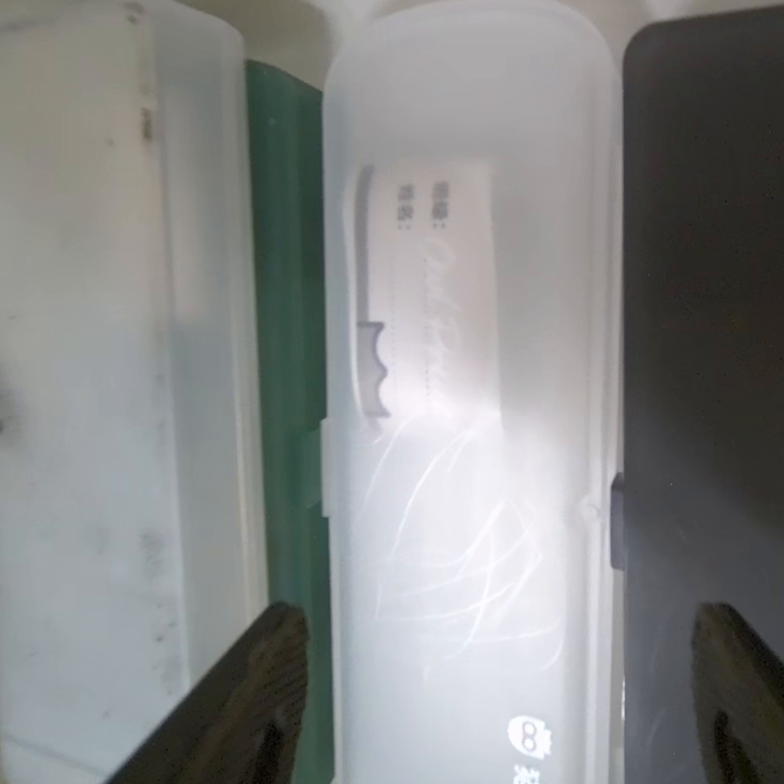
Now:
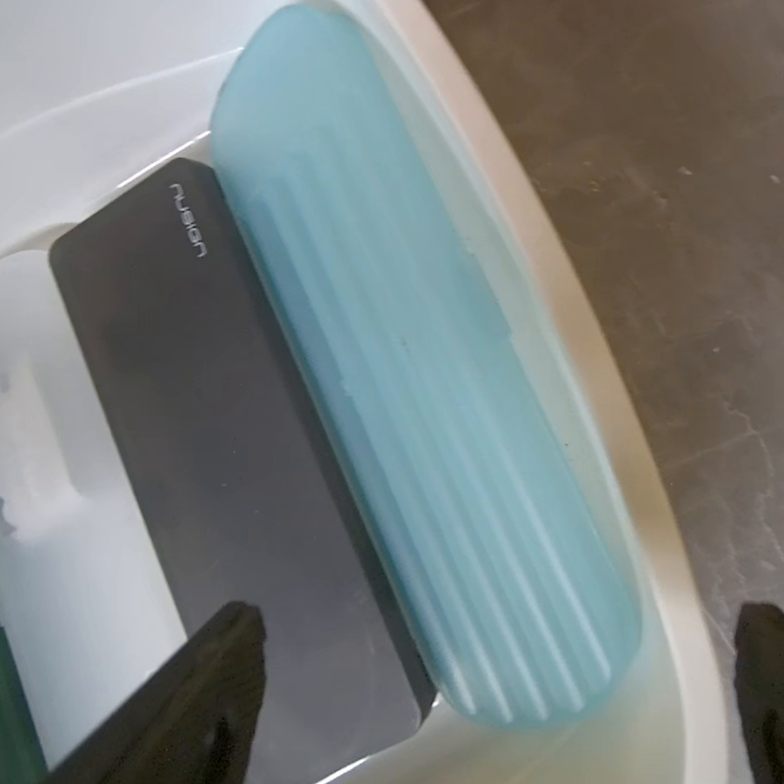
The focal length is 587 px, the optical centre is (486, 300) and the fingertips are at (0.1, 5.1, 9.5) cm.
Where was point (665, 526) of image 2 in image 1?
out of view
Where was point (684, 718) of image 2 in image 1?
out of view
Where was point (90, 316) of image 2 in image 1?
[666, 203]
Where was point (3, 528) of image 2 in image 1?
[371, 406]
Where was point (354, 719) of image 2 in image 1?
out of view
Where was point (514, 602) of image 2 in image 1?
out of view
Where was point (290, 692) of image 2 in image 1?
out of view
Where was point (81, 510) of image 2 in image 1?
[494, 440]
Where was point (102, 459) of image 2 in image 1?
[569, 396]
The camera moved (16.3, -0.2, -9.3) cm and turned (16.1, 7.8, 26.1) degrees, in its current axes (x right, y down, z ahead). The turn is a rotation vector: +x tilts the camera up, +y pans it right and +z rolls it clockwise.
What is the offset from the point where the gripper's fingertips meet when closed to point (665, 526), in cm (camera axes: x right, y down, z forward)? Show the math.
In image 1: out of view, so can't triangulate
Depth ≈ 12.5 cm
Right of the camera ≈ 3.8 cm
Down from the camera ≈ 4.5 cm
Offset = (right, down, depth) - fingertips = (3.8, 4.5, 12.5) - (0.1, 5.1, 9.5) = (3.7, -0.6, 3.0) cm
Between the fingers? no
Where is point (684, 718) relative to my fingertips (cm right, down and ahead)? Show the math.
In image 1: out of view, so can't triangulate
Depth ≈ 12.0 cm
Right of the camera ≈ 4.0 cm
Down from the camera ≈ 8.0 cm
Offset = (right, down, depth) - fingertips = (4.0, 8.0, 12.0) - (0.1, 5.1, 9.5) = (3.9, 2.9, 2.5) cm
Between the fingers? no
